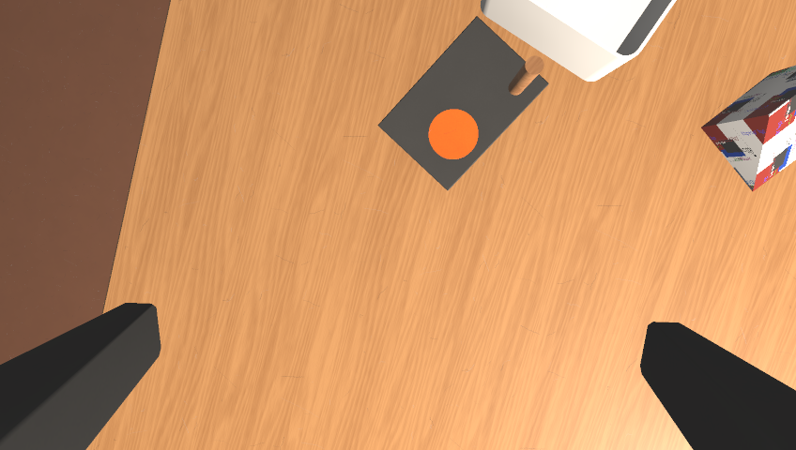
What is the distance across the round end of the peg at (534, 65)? 8 mm
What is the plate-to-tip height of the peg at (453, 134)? 7 mm
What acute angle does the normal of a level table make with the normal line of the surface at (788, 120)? 54 deg
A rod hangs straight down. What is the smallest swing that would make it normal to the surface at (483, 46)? 0 deg
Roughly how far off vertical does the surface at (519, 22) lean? 0 deg
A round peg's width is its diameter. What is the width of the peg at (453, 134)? 28 mm
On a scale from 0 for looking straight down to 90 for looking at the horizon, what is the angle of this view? 7 deg
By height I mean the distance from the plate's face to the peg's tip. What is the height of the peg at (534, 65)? 62 mm
